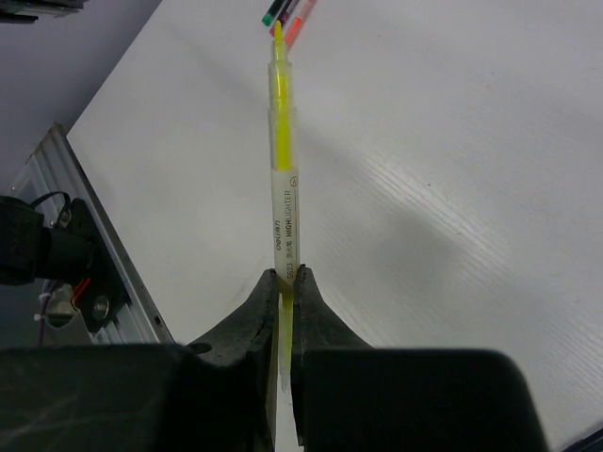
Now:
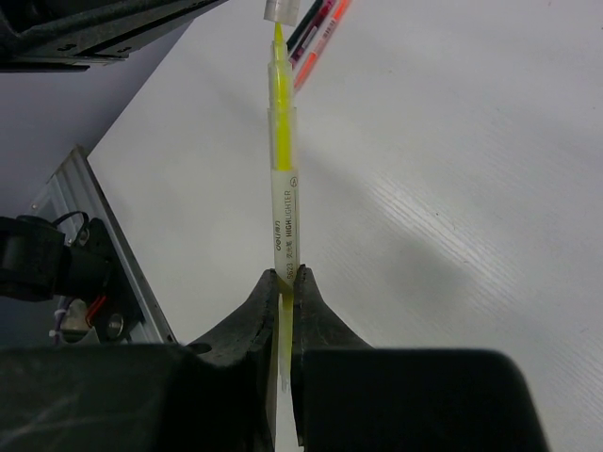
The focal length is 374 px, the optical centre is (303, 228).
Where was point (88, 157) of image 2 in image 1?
[67, 136]
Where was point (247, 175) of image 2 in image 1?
[232, 149]
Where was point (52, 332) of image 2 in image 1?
[37, 316]
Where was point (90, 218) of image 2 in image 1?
[72, 199]
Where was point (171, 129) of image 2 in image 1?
[153, 103]
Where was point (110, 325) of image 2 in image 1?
[96, 307]
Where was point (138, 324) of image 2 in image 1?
[125, 306]
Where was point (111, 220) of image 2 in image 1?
[94, 202]
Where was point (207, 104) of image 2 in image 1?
[189, 75]
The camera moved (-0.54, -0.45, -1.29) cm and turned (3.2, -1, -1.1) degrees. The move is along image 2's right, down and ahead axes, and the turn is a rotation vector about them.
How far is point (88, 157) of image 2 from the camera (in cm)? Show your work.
Same point in image 1: (67, 136)
Lens distortion: small
Without the rotation = (67, 136) rotated by (-3.2, 1, 1.1) degrees = (80, 154)
Shift in x = 80 − 88 = -8 px, too small to triangulate
Depth ≈ 62.7 cm
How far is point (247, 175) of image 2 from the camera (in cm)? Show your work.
Same point in image 1: (232, 149)
Lens distortion: small
Without the rotation = (232, 149) rotated by (-3.2, 1, 1.1) degrees = (241, 170)
Shift in x = 241 − 247 = -6 px, too small to triangulate
Depth ≈ 43.3 cm
